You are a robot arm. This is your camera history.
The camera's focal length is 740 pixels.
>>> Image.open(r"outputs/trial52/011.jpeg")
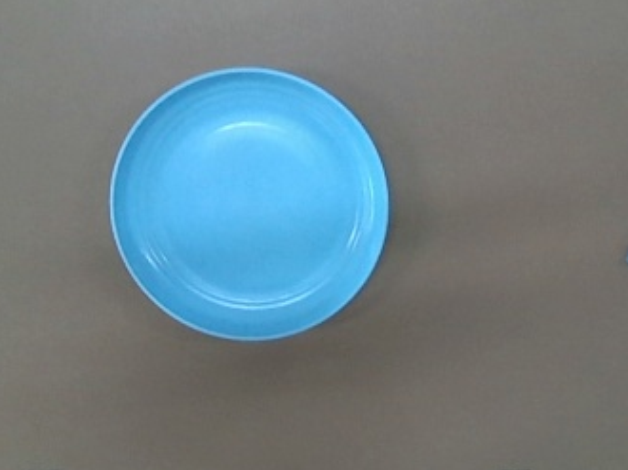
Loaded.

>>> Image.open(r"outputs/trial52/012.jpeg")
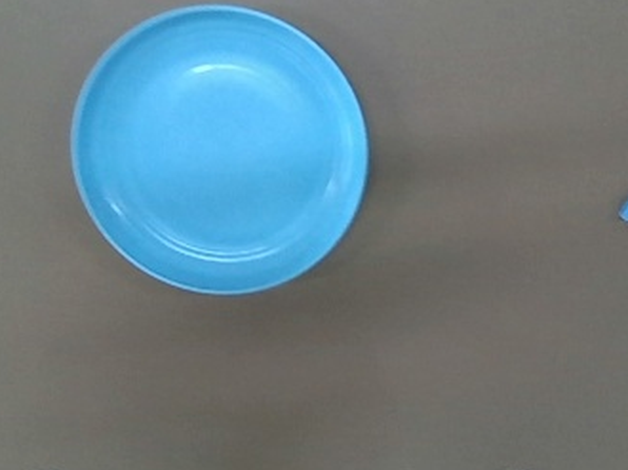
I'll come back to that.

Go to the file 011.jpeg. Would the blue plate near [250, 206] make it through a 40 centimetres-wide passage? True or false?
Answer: True
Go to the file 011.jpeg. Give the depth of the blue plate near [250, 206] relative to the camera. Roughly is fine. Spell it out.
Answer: Fifty-four centimetres
